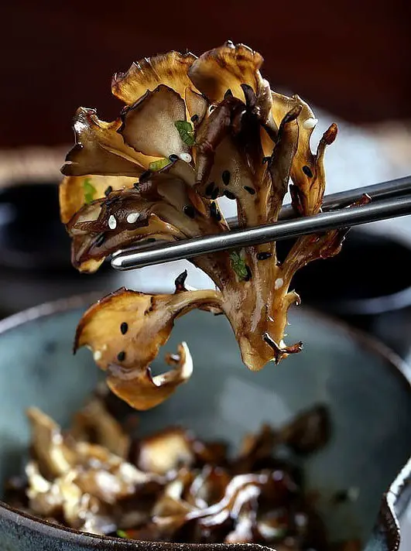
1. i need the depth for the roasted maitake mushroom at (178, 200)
approximately 11.3 inches
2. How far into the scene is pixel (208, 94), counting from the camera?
approximately 10.9 inches
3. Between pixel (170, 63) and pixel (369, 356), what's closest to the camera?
pixel (170, 63)
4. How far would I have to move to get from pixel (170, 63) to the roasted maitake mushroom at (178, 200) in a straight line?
approximately 1.2 inches
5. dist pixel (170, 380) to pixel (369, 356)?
approximately 3.1 inches
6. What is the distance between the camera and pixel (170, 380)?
approximately 12.5 inches
